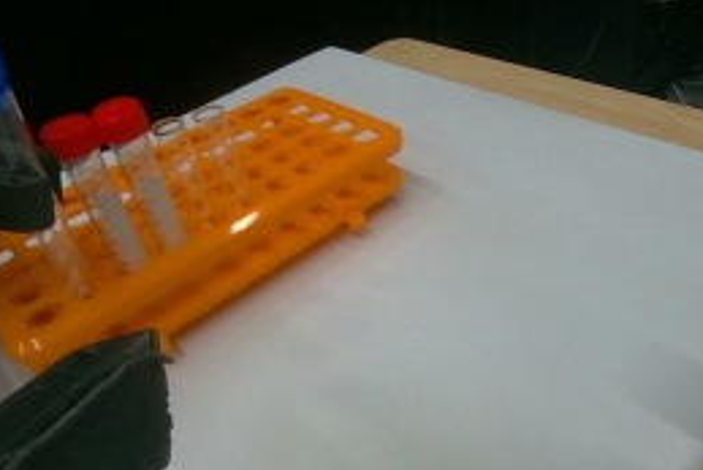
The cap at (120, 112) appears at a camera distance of 9.6 inches.
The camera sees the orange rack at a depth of 13.8 inches.
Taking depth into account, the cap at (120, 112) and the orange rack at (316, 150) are 5.0 inches apart.
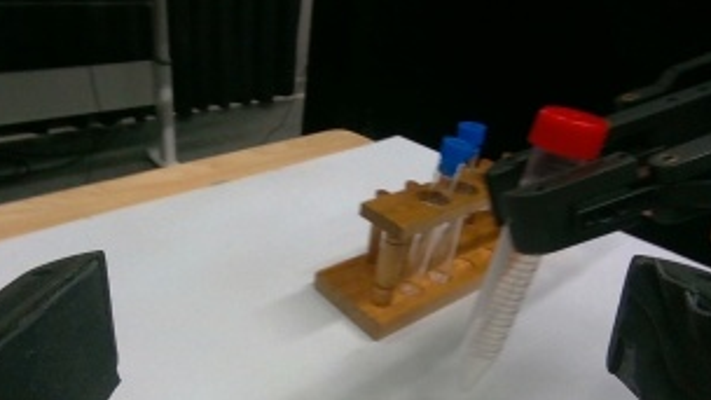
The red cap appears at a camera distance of 6.4 inches.
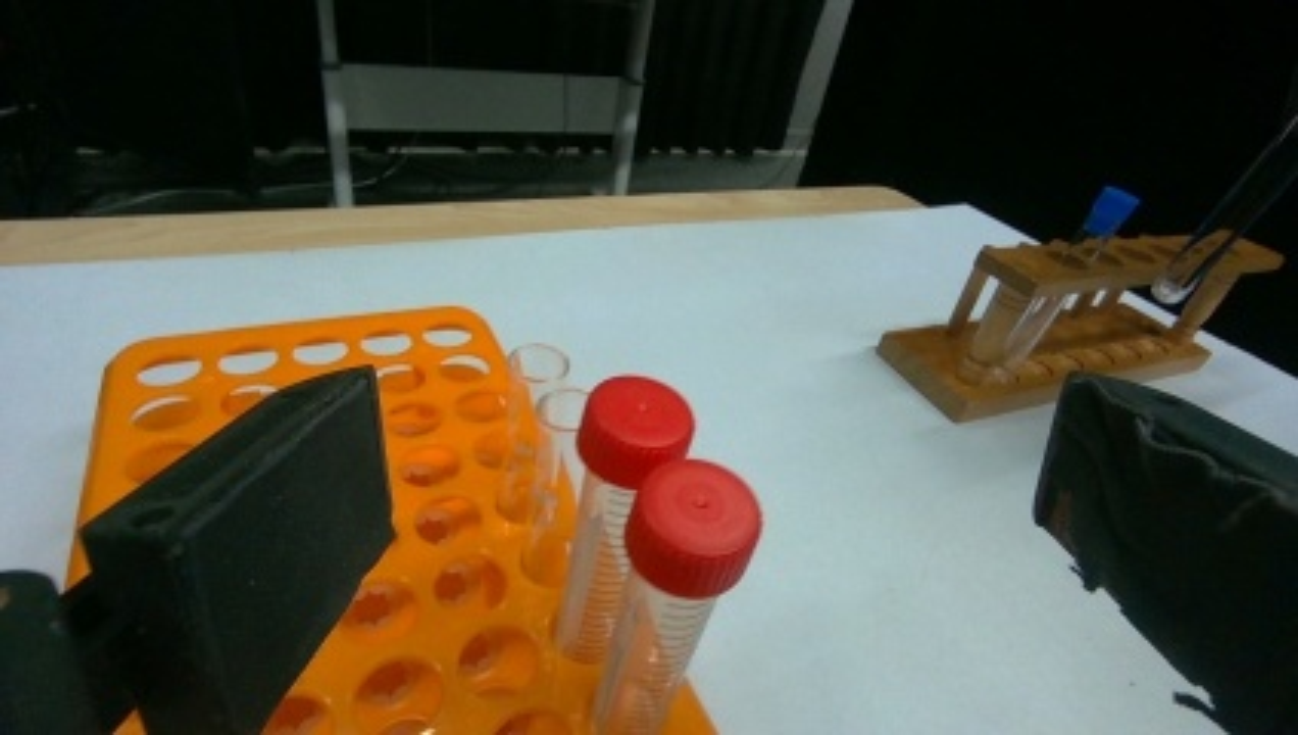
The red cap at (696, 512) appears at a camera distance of 4.0 inches.
